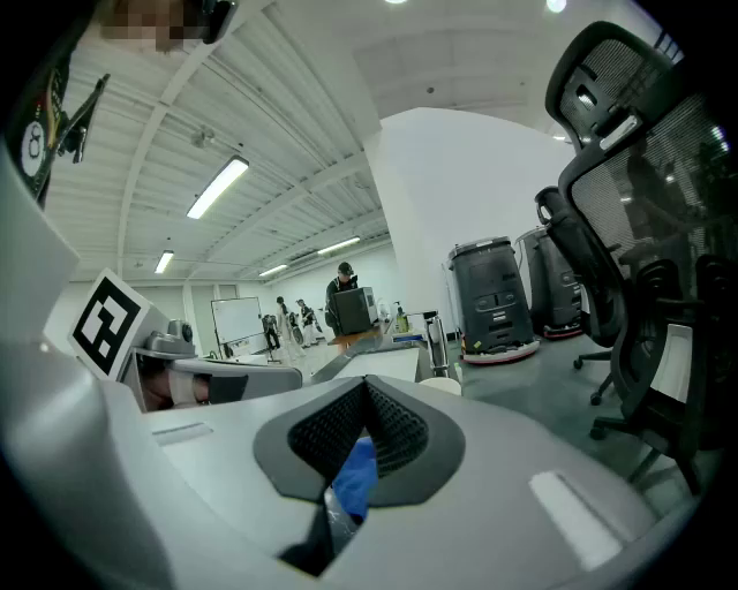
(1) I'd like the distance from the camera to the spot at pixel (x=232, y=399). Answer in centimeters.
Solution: 9.4 cm.
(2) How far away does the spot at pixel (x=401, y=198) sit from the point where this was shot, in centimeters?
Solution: 134.0 cm.
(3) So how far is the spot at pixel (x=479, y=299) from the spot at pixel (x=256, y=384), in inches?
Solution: 61.4 in.
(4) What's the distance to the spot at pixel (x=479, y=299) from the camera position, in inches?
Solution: 51.5 in.
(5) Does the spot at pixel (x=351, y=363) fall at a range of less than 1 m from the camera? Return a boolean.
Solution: True
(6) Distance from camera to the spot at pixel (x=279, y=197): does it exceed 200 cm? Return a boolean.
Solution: True
